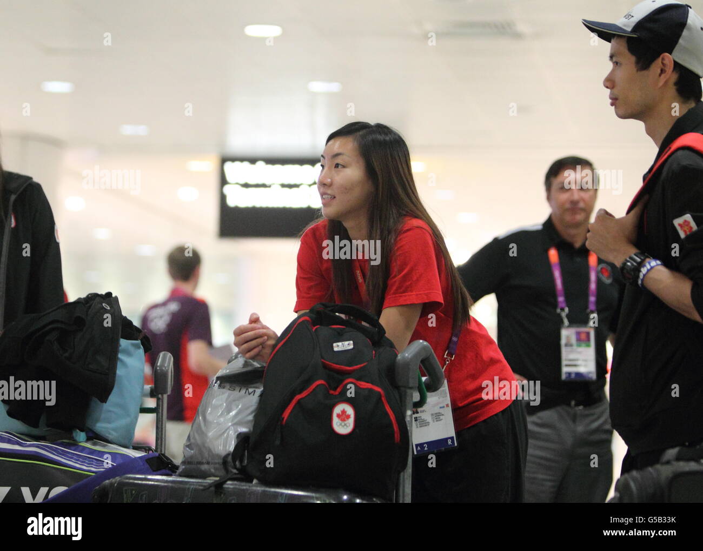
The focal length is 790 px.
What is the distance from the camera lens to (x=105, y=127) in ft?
25.3

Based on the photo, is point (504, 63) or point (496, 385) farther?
point (504, 63)

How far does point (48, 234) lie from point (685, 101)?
179cm

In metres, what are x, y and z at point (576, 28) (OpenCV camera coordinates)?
(1.45, -1.59, 5.09)

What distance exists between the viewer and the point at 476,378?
2025mm

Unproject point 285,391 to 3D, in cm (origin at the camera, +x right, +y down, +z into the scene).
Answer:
(-13, 23, 158)

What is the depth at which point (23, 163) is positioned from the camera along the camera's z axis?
8148 mm

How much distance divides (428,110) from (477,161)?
2.10 meters

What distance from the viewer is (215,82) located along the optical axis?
20.6 ft

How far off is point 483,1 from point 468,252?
34.6 ft

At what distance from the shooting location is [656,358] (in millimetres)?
1644

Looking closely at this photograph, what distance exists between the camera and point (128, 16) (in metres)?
5.04

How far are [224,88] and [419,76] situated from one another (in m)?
1.59

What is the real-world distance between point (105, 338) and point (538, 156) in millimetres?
7209

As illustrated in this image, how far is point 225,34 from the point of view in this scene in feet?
17.4

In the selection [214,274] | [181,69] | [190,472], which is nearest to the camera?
[190,472]

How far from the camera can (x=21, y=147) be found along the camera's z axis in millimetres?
8156

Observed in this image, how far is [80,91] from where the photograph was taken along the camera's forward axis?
257 inches

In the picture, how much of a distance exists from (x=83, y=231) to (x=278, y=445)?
1260cm

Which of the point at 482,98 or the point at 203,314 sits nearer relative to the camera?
the point at 203,314

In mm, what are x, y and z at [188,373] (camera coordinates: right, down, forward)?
(-1019, 617, 4953)
